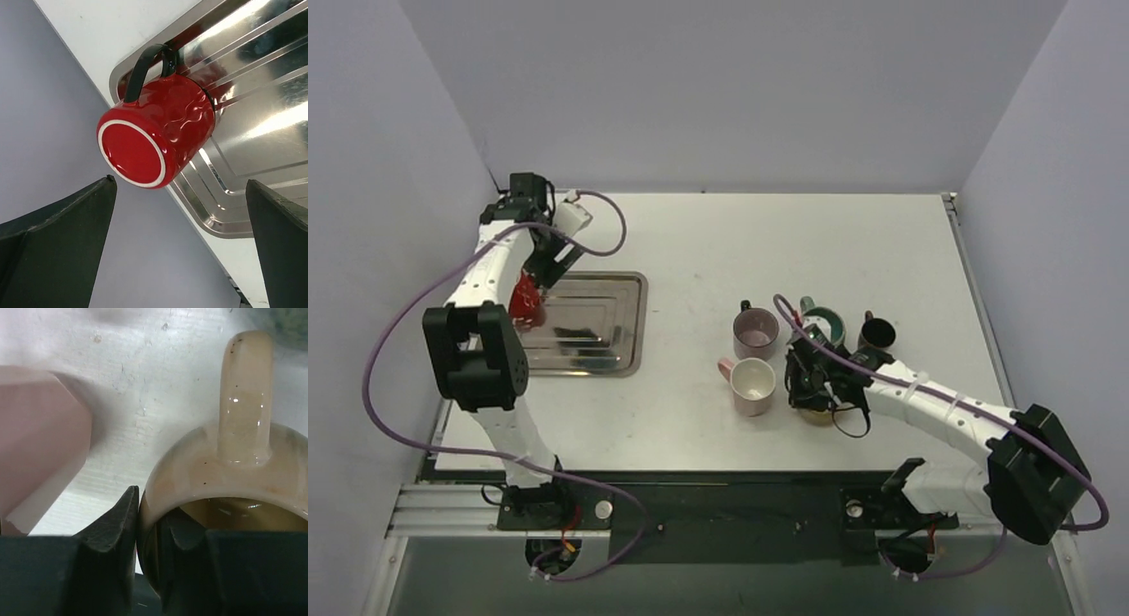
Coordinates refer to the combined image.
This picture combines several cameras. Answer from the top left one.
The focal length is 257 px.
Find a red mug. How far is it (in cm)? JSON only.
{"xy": [157, 135], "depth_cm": 19.6}
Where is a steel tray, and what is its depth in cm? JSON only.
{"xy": [307, 93], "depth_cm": 21.4}
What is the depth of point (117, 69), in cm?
27.6
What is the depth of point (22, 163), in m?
0.269
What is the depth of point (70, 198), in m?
0.109
